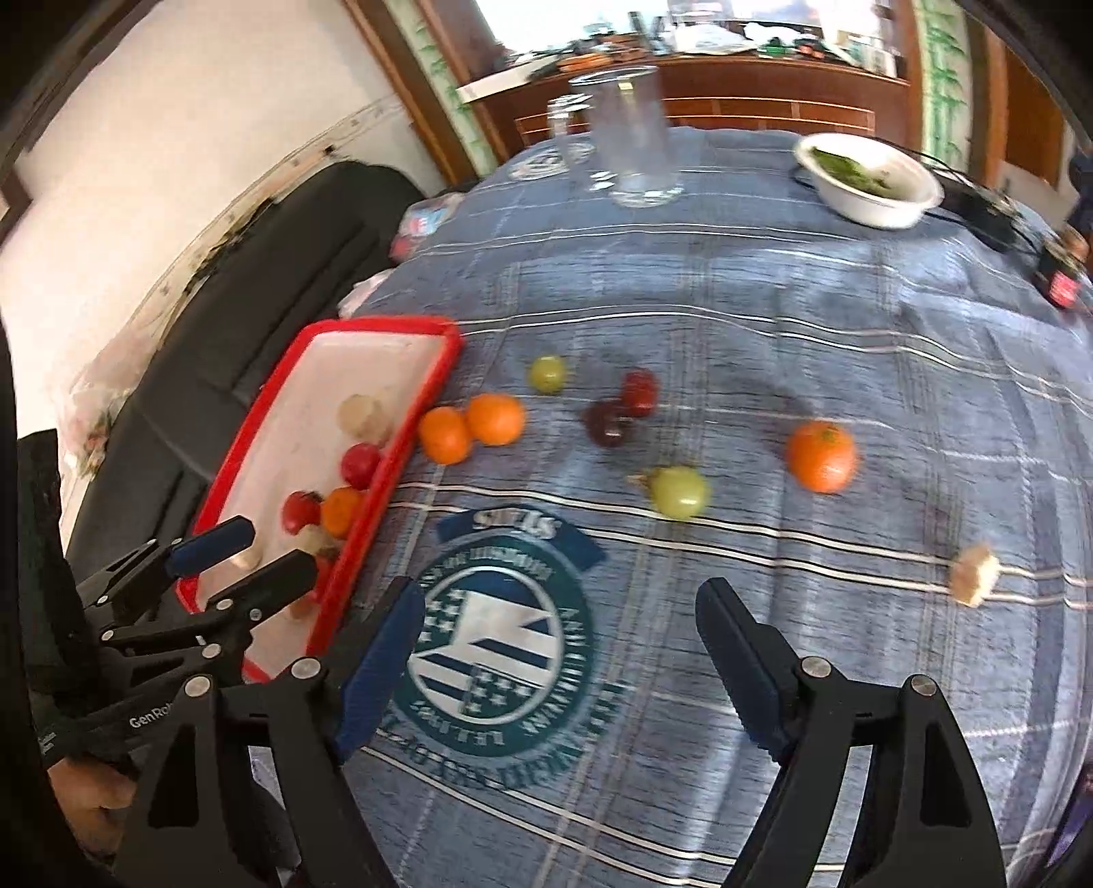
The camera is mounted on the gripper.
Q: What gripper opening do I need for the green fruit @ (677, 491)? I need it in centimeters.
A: 2.9 cm wide.
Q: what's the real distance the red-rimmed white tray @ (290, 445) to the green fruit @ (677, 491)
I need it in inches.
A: I get 12.9 in.
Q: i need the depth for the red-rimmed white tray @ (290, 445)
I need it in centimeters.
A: About 32.4 cm from the camera.
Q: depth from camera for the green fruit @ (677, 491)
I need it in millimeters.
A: Around 191 mm.
